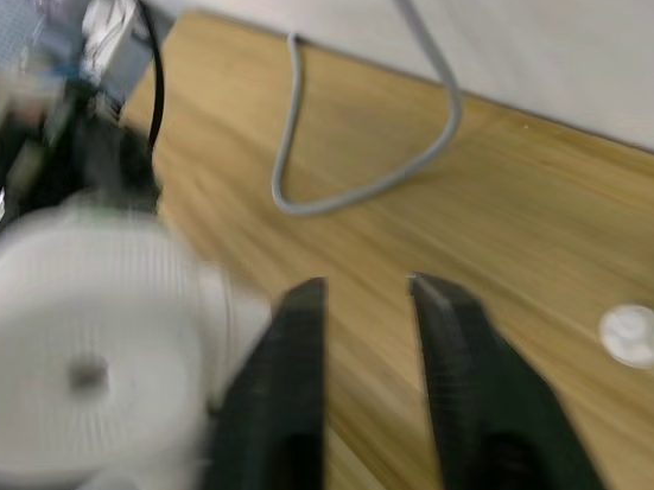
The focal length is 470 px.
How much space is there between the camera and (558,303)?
25.2cm

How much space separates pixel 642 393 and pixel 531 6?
187 millimetres

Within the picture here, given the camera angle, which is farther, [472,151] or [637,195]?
[472,151]

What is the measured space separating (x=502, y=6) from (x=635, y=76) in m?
0.07

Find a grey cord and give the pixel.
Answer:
(362,193)

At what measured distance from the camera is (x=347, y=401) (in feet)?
1.02

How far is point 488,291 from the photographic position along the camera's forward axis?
27.7cm

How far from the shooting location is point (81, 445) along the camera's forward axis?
4.15 inches

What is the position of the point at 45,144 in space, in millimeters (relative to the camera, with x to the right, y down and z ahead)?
(-117, -42, 191)

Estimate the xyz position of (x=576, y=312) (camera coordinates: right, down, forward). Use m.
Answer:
(0.133, 0.036, 0.245)

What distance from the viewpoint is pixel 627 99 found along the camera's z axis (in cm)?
21.4

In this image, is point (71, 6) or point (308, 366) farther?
point (71, 6)

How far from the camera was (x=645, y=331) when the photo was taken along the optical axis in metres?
0.22

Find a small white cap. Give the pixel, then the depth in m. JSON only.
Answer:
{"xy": [634, 333], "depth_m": 0.224}

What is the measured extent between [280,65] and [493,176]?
0.27 m

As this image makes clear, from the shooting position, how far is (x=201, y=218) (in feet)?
1.53

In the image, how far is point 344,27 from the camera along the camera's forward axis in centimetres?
36.8

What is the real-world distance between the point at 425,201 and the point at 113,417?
255 millimetres

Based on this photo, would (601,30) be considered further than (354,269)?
No
